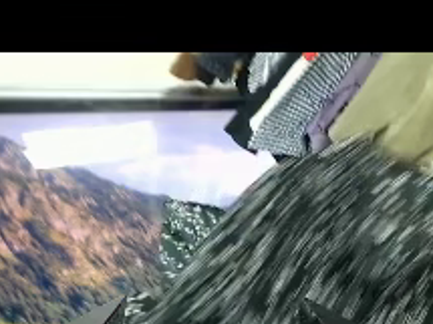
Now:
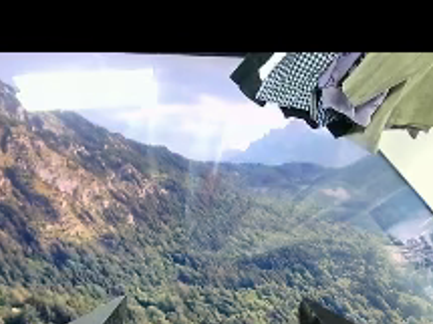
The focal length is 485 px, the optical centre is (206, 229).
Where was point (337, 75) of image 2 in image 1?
[323, 123]
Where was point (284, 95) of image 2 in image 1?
[275, 143]
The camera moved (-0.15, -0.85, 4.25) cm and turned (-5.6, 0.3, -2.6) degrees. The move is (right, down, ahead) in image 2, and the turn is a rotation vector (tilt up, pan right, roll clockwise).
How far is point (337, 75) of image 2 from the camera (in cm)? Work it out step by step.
Same point in image 1: (323, 123)
Lens distortion: small
Without the rotation = (323, 123) rotated by (5.6, -0.3, 2.6) degrees = (329, 78)
Shift in x = 329 - 337 = -8 px, too small to triangulate
Estimated depth ≈ 75.0 cm
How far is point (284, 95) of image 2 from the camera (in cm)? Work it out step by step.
Same point in image 1: (275, 143)
Lens distortion: small
Without the rotation = (275, 143) rotated by (5.6, -0.3, 2.6) degrees = (279, 96)
Shift in x = 279 - 284 = -5 px, too small to triangulate
Estimated depth ≈ 76.5 cm
